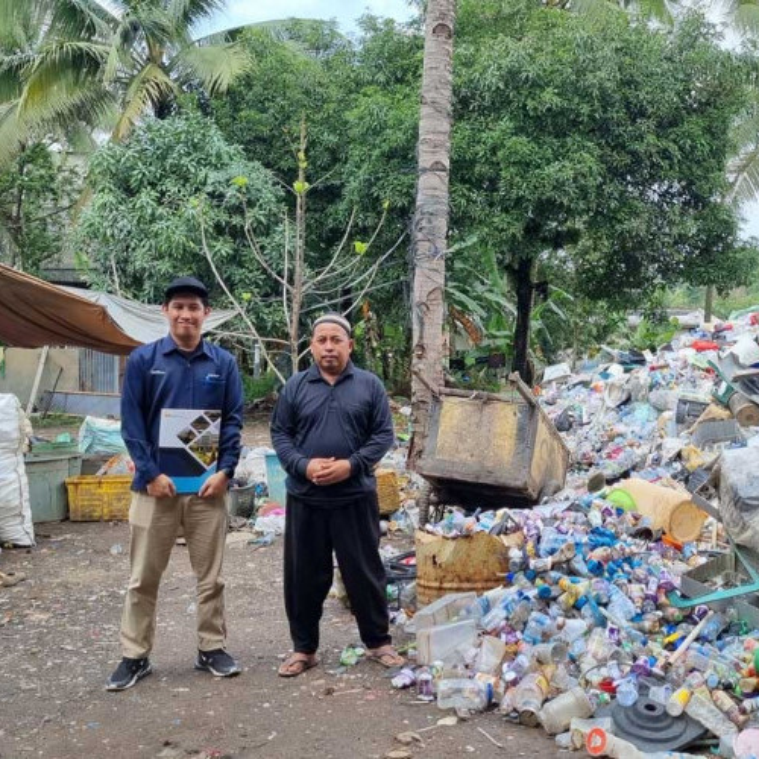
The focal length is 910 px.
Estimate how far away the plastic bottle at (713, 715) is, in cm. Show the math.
Endpoints: (689, 698), (737, 733)
Physical size: about 23.7 cm
Size in pixels = sqrt((737 - 689)^2 + (733 - 698)^2) = 59 px
Depth = focal length * physical size / size in pixels = 910 * 23.7 / 59 = 365.5 cm
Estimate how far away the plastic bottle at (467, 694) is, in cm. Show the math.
Endpoints: (436, 695), (491, 695)
Physical size: about 24.7 cm
Size in pixels = 491 - 436 = 55 px
Depth = focal length * physical size / size in pixels = 910 * 24.7 / 55 = 408.7 cm
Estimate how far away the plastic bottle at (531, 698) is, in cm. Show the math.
Endpoints: (537, 672), (522, 722)
Physical size: about 22.8 cm
Size in pixels = sqrt((537 - 522)^2 + (722 - 672)^2) = 52 px
Depth = focal length * physical size / size in pixels = 910 * 22.8 / 52 = 399.0 cm
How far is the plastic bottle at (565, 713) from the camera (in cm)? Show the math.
Endpoints: (540, 724), (589, 696)
Physical size: about 23.6 cm
Size in pixels = sqrt((589 - 540)^2 + (724 - 696)^2) = 56 px
Depth = focal length * physical size / size in pixels = 910 * 23.6 / 56 = 383.5 cm
